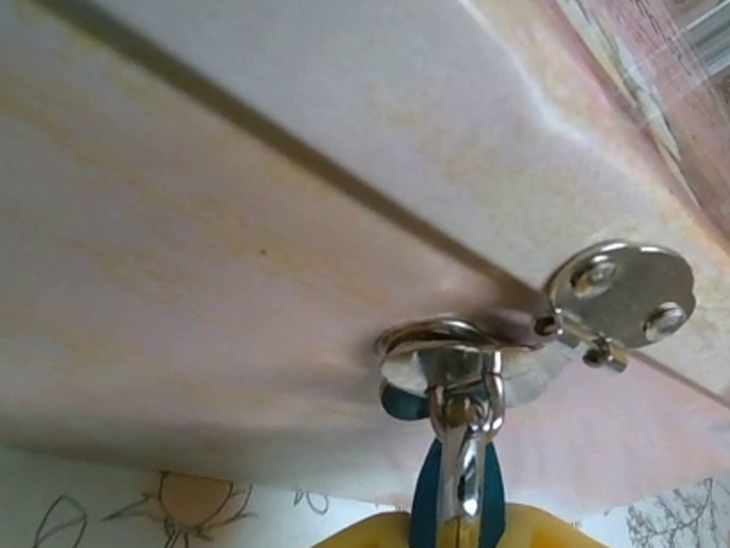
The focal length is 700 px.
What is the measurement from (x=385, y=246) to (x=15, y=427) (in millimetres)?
57

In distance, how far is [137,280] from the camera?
0.066 m

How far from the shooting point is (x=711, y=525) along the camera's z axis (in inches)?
10.59

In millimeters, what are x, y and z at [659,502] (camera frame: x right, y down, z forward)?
(108, 84, 242)

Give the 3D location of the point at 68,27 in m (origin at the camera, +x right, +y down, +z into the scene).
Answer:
(-0.017, -0.014, 0.042)

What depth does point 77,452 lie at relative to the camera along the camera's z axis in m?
0.098

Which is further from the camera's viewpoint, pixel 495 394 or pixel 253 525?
pixel 253 525

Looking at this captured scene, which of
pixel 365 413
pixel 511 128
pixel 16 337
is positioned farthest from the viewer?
pixel 365 413

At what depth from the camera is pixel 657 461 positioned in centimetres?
13.0

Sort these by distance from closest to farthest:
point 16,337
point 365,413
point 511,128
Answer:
point 511,128 → point 16,337 → point 365,413

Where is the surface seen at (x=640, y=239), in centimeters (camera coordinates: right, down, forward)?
(2.6, -0.3, 6.4)

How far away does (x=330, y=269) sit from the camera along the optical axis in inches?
2.60

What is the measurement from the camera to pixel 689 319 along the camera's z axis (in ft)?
0.251

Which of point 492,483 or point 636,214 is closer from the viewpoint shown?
point 636,214

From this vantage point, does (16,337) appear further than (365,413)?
No

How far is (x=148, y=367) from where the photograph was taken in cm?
8.0

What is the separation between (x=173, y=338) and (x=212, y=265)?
0.014 metres

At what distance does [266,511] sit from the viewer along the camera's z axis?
11.8 cm

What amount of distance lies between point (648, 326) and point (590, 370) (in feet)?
0.049

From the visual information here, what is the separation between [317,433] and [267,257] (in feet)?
0.146

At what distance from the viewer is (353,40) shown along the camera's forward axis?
0.141 feet

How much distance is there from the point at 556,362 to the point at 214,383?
41 millimetres

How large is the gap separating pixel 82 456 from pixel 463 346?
5.8 cm
